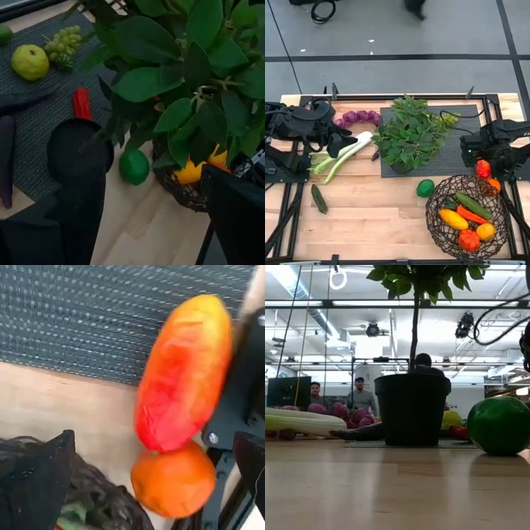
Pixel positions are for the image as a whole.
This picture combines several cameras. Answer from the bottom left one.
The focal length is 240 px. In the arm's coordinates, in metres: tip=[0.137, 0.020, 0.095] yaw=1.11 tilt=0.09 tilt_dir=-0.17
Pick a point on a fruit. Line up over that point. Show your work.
Fruit: pixel (185, 372)
Where the gripper would land: (148, 387)
Gap right in the picture ≈ 0.024 m
Gap up in the picture ≈ 0.013 m
Picture right, in the arm's axes = (cos(yaw), sin(yaw)) = (cos(1.11), sin(1.11)) = (0.445, 0.896)
Picture up, in the arm's axes = (-sin(yaw), cos(yaw)) = (-0.896, 0.445)
Move = gap right × picture right + gap up × picture up = 0.024 × (0.445, 0.896) + 0.013 × (-0.896, 0.445) = (-0.001, 0.027) m
Goal = tip + move = (0.137, 0.020) + (-0.001, 0.027) = (0.136, 0.047) m
Length of the move = √((-0.001)² + 0.027²) = 0.027 m
Lined up already (within 0.02 m)? 0.027 ≥ 0.02, so no
